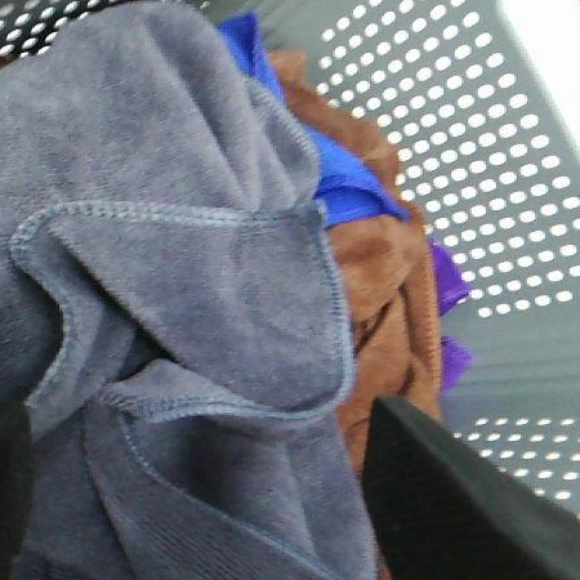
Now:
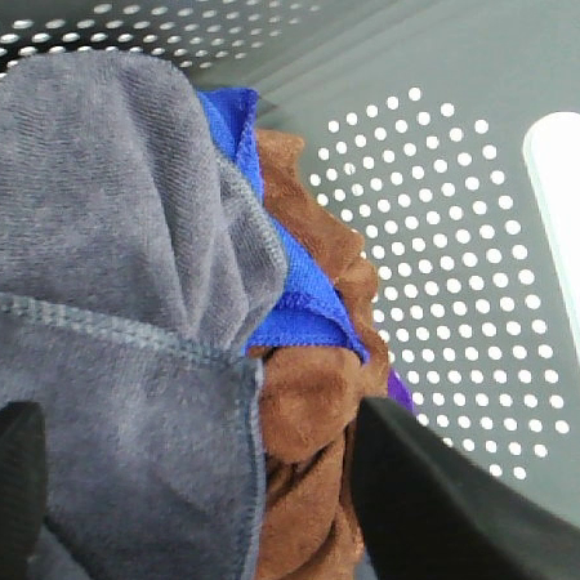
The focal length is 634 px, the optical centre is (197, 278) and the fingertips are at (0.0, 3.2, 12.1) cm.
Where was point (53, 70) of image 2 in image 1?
[89, 29]
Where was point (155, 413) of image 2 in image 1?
[245, 273]
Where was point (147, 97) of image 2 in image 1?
[171, 33]
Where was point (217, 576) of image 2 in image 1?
[325, 382]
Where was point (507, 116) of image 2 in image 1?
out of view
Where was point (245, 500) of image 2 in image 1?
[333, 319]
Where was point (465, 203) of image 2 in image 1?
[460, 71]
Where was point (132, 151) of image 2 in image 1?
[169, 80]
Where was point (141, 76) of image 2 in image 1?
[161, 17]
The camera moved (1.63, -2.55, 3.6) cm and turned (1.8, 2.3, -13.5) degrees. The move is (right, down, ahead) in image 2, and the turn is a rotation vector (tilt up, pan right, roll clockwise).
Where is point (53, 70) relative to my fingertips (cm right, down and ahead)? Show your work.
Same point in image 1: (89, 29)
Lens distortion: small
Corrected for the turn = (89, 29) rotated by (-1.8, -2.3, 13.5) degrees = (123, 29)
Disparity in x = 123 - 53 = 70 px
Pixels from centre = 123 - 197 = -74 px
Depth = (focal length * move right - pixels from centre * move ahead) / disparity = (634 * 1.63 - (-74) * 3.6) / 70 = (1033.42 - (-266.4)) / 70 = 1299.82 / 70 = 18.6 cm
Right of the camera = (x - centre x) * depth / focal length = (53 - 197) * 18.6 / 634 = -4.2 cm
Down from the camera = (y - centre y) * depth / focal length = (70 - 278) * 18.6 / 634 = -6.1 cm
From the fingertips = (right, down, depth) - fingertips = (-4.2, -6.1, 18.6) - (0.0, 3.2, 12.1) = (-4.2, -9.3, 6.5) cm
Would closing now pinch that exact spot? no
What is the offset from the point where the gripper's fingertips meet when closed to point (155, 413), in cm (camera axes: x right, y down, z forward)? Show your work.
Same point in image 1: (245, 273)
Lens distortion: small
Corrected for the turn = (245, 273) rotated by (-1.8, -2.3, 13.5) degrees = (217, 301)
Disparity in y = 301 - 413 = -112 px
Pixels from centre = 301 - 278 = 23 px
Depth = (focal length * move down - pixels from centre * move ahead) / disparity = (634 * (-2.55) - 23 * 3.6) / (-112) = (-1616.7 - 82.8) / (-112) = -1699.5 / (-112) = 15.2 cm
Right of the camera = (x - centre x) * depth / focal length = (155 - 197) * 15.2 / 634 = -1.0 cm
Down from the camera = (y - centre y) * depth / focal length = (413 - 278) * 15.2 / 634 = 3.2 cm
From the fingertips = (right, down, depth) - fingertips = (-1.0, 3.2, 15.2) - (0.0, 3.2, 12.1) = (-1.0, 0.0, 3.1) cm
Would closing now pinch that exact spot? no
